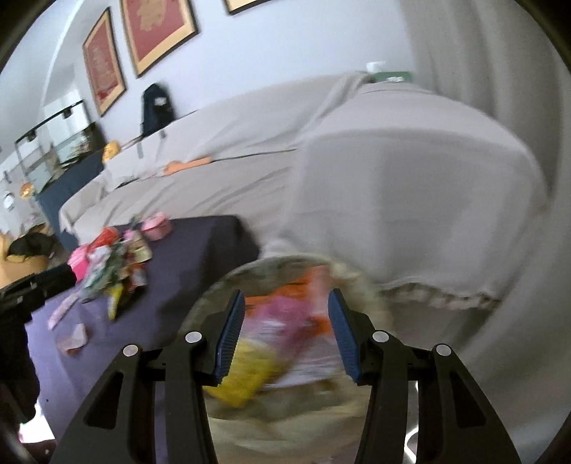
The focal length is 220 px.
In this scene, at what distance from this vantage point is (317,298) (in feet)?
0.709

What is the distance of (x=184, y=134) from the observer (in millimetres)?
1003

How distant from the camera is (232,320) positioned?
9.1 centimetres

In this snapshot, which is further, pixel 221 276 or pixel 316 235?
pixel 221 276

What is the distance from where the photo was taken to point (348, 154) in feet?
0.655

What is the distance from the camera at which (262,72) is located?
0.876m

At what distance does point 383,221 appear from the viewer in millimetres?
223

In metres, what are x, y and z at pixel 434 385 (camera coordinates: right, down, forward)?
(0.050, 0.049, 0.049)

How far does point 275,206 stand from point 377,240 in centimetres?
28.4

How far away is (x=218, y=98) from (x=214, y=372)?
1358mm

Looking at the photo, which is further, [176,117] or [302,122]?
[176,117]

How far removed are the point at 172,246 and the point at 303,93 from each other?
70.7 centimetres

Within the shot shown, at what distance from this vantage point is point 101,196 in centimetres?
150.3

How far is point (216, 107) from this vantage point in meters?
0.864

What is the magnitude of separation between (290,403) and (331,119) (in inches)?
11.43

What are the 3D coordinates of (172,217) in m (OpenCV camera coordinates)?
(-0.327, -0.065, 0.575)

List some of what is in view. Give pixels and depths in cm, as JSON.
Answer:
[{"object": "yellow-lined bin", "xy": [286, 421], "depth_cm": 12.7}]

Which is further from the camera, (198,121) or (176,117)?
(176,117)
